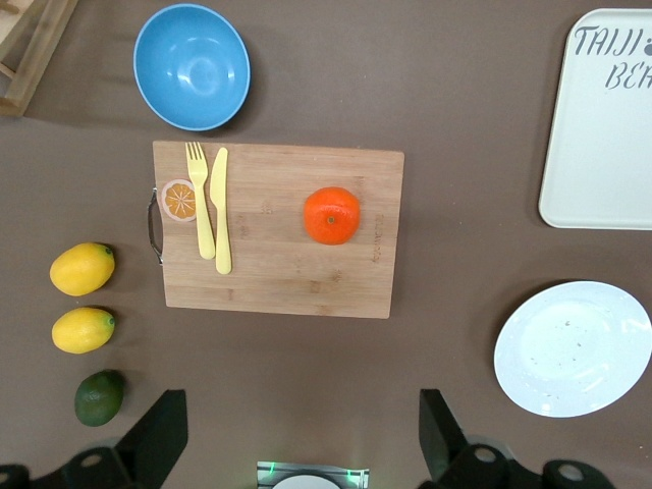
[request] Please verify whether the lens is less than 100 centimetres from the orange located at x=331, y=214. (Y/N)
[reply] Y
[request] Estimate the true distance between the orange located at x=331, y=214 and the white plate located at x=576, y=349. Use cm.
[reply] 43.6 centimetres or so.
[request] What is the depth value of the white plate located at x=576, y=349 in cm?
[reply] Roughly 59.4 centimetres from the viewpoint.
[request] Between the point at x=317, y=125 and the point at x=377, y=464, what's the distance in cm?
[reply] That's roughly 55.2 centimetres.
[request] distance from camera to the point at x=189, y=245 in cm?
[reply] Somewhere near 54.9 centimetres.
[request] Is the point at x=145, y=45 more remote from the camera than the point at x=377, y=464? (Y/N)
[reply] N
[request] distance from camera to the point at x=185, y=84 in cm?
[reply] Somewhere near 49.2 centimetres.
